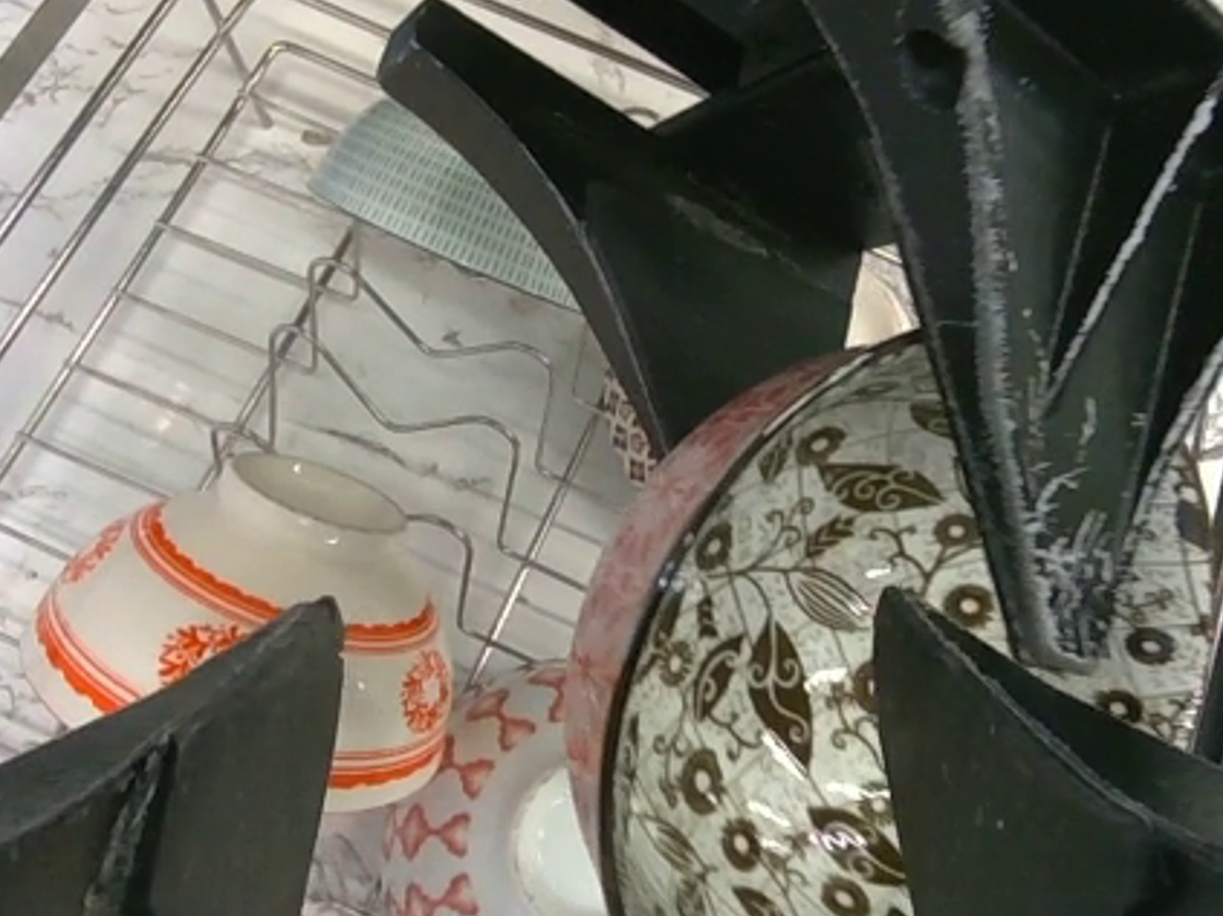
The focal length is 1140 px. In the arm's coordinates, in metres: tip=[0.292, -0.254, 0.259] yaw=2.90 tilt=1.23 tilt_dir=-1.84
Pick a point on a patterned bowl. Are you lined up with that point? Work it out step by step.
Patterned bowl: pixel (516, 900)
Going straight down, the gripper lands at: (606, 625)
Error right in the picture ≈ -0.015 m
Error up in the picture ≈ -0.036 m
Picture right, in the arm's axes = (cos(yaw), sin(yaw)) = (cos(2.90), sin(2.90)) = (-0.971, 0.239)
Picture up, in the arm's axes = (-sin(yaw), cos(yaw)) = (-0.239, -0.971)
Move = error right × picture right + error up × picture up = -0.015 × (-0.971, 0.239) + (-0.036) × (-0.239, -0.971) = (0.023, 0.031) m
Goal = tip + move = (0.292, -0.254) + (0.023, 0.031) = (0.315, -0.223) m
Length of the move = √(0.023² + 0.031²) = 0.039 m
Lined up (within 0.02 m)? 0.039 ≥ 0.02, so no
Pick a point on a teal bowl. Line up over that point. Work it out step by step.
Teal bowl: pixel (435, 197)
Going straight down, the gripper lands at: (606, 625)
Error right in the picture ≈ -0.040 m
Error up in the picture ≈ 0.144 m
Picture right, in the arm's axes = (cos(yaw), sin(yaw)) = (cos(2.90), sin(2.90)) = (-0.971, 0.239)
Picture up, in the arm's axes = (-sin(yaw), cos(yaw)) = (-0.239, -0.971)
Move = error right × picture right + error up × picture up = -0.040 × (-0.971, 0.239) + 0.144 × (-0.239, -0.971) = (0.004, -0.149) m
Goal = tip + move = (0.292, -0.254) + (0.004, -0.149) = (0.296, -0.403) m
Length of the move = √(0.004² + (-0.149)²) = 0.149 m
Lined up before the move (within 0.02 m)? 0.149 ≥ 0.02, so no
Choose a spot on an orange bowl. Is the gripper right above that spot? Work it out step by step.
Orange bowl: pixel (296, 562)
Going straight down, the gripper lands at: (606, 625)
Error right in the picture ≈ -0.068 m
Error up in the picture ≈ 0.042 m
Picture right, in the arm's axes = (cos(yaw), sin(yaw)) = (cos(2.90), sin(2.90)) = (-0.971, 0.239)
Picture up, in the arm's axes = (-sin(yaw), cos(yaw)) = (-0.239, -0.971)
Move = error right × picture right + error up × picture up = -0.068 × (-0.971, 0.239) + 0.042 × (-0.239, -0.971) = (0.056, -0.057) m
Goal = tip + move = (0.292, -0.254) + (0.056, -0.057) = (0.348, -0.311) m
Length of the move = √(0.056² + (-0.057)²) = 0.080 m
Lined up (within 0.02 m)? 0.080 ≥ 0.02, so no
